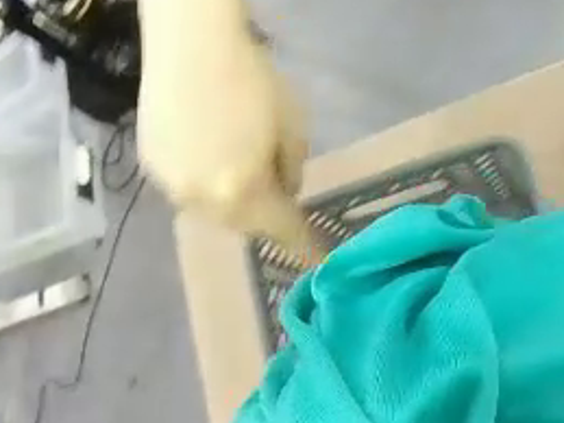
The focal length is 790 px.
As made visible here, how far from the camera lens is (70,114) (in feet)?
6.33

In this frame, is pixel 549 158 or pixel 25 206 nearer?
pixel 549 158

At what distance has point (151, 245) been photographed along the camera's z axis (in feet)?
6.18

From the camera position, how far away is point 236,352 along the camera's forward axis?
723mm

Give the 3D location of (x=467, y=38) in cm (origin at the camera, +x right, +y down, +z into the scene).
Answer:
(39.3, -37.5, 163.4)

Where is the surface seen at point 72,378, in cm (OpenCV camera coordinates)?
(-52.9, 41.2, 190.3)

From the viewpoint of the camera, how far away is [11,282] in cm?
209.0

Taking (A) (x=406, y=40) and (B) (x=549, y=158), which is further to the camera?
(A) (x=406, y=40)

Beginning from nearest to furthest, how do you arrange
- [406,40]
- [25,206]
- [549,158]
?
[549,158] → [406,40] → [25,206]

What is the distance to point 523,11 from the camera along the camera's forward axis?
1.59 meters

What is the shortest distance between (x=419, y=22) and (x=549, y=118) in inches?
44.06

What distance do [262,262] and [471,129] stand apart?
0.22 meters

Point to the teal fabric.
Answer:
(521, 345)

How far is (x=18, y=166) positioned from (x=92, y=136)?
0.26 meters

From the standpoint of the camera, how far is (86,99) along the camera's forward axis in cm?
206.2

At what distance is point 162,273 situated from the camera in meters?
1.85

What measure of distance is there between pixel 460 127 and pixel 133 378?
1338 mm

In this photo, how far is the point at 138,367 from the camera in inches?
71.41
